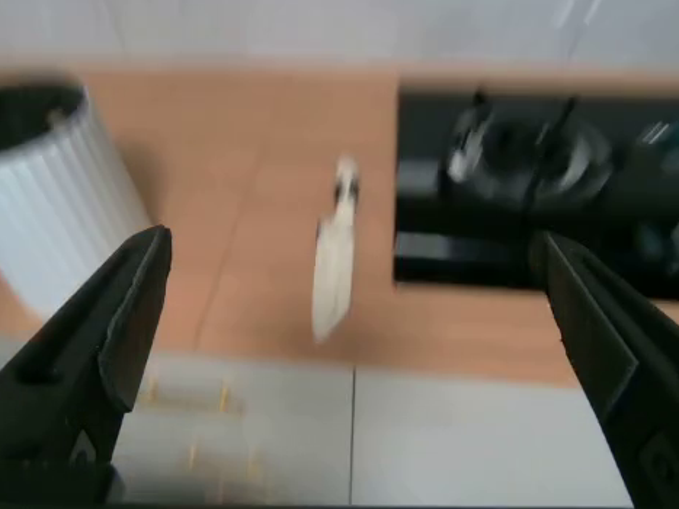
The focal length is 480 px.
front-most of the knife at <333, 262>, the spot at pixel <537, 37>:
the knife at <333, 262>
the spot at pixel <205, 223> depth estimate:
58 centimetres
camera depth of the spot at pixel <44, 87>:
42 centimetres
